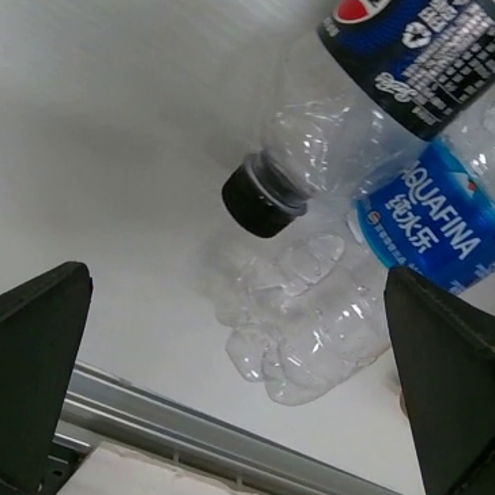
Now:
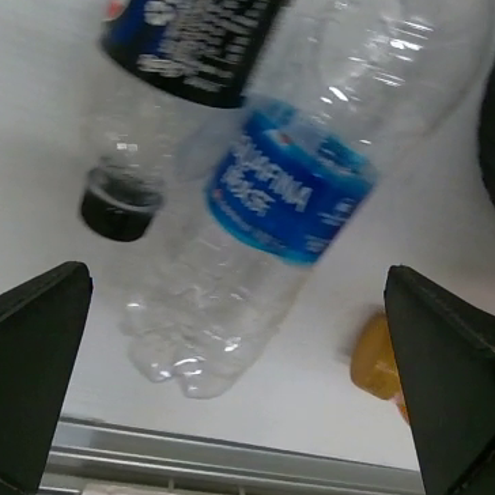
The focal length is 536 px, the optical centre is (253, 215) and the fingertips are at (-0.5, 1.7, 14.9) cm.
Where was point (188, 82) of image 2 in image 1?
[415, 111]
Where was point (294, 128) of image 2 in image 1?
[474, 176]
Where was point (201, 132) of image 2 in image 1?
[394, 158]
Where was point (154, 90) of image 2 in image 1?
[375, 108]
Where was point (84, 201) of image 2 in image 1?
[230, 180]
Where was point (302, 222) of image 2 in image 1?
[457, 268]
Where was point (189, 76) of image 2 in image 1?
[417, 105]
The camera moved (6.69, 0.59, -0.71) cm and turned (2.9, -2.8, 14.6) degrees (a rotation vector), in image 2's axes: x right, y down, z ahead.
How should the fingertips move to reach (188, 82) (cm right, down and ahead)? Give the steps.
Same point in image 1: (415, 111)
Lens distortion: small
With the camera's turn undone = (415, 111) rotated by (-2.9, 2.8, -14.6) degrees = (414, 96)
Parallax in x = 414 - 188 = 226 px
Pixels from centre = 414 - 253 = 161 px
Depth = (focal length * move right - pixels from centre * move ahead) / parallax = (536 * 6.69 - 161 * (-0.71)) / 226 = (3585.84 - (-114.31)) / 226 = 3700.15 / 226 = 16.4 cm
Right of the camera = (x - centre x) * depth / focal length = (188 - 253) * 16.4 / 536 = -2.0 cm
Down from the camera = (y - centre y) * depth / focal length = (82 - 215) * 16.4 / 536 = -4.1 cm
From the fingertips = (right, down, depth) - fingertips = (-2.0, -4.1, 16.4) - (-0.5, 1.7, 14.9) = (-1.5, -5.8, 1.5) cm
If I closed now, would that point be between the fingertips? no
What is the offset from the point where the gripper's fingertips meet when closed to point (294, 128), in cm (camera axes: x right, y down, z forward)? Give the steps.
Same point in image 1: (474, 176)
Lens distortion: small
With the camera's turn undone = (474, 176) rotated by (-2.9, 2.8, -14.6) degrees = (490, 144)
Parallax in x = 490 - 294 = 196 px
Pixels from centre = 490 - 253 = 237 px
Depth = (focal length * move right - pixels from centre * move ahead) / parallax = (536 * 6.69 - 237 * (-0.71)) / 196 = (3585.84 - (-168.27)) / 196 = 3754.11 / 196 = 19.2 cm
Right of the camera = (x - centre x) * depth / focal length = (294 - 253) * 19.2 / 536 = 1.5 cm
Down from the camera = (y - centre y) * depth / focal length = (128 - 215) * 19.2 / 536 = -3.1 cm
From the fingertips = (right, down, depth) - fingertips = (1.5, -3.1, 19.2) - (-0.5, 1.7, 14.9) = (2.0, -4.8, 4.3) cm
If I closed now, would that point be between the fingertips? no
